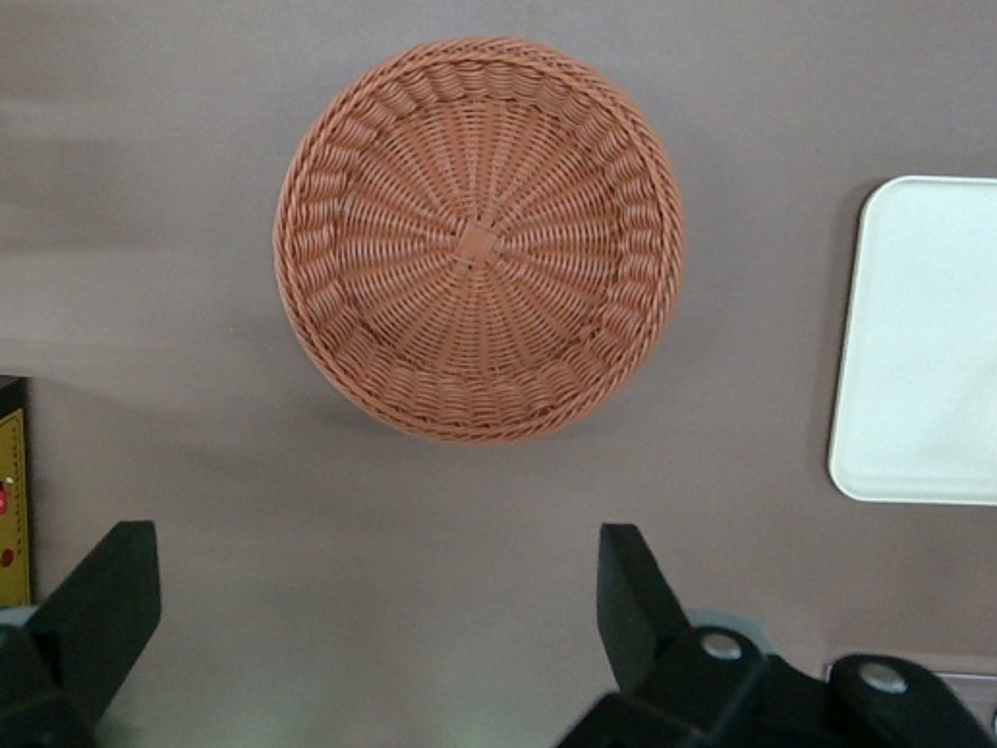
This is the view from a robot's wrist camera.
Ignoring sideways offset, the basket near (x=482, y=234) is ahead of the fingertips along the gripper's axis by 42 centimeters.
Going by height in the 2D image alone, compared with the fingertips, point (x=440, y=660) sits lower.
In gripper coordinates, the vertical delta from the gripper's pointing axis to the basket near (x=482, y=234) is 3 centimeters up.
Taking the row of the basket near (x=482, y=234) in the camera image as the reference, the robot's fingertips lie below it.
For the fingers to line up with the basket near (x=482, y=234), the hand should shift 5 centimeters to the right.
